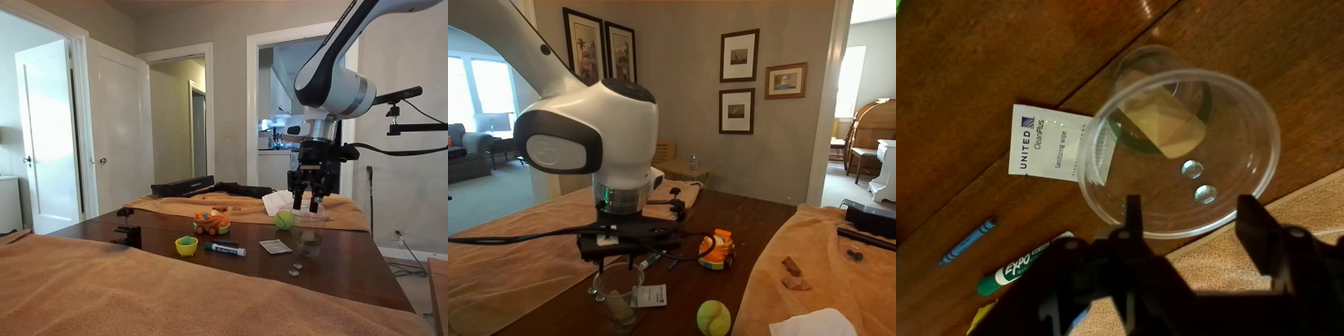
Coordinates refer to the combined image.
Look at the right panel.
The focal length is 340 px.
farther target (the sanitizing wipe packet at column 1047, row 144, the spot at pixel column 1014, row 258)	The spot at pixel column 1014, row 258
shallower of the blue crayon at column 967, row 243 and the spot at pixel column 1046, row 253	The spot at pixel column 1046, row 253
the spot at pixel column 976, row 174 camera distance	0.29 m
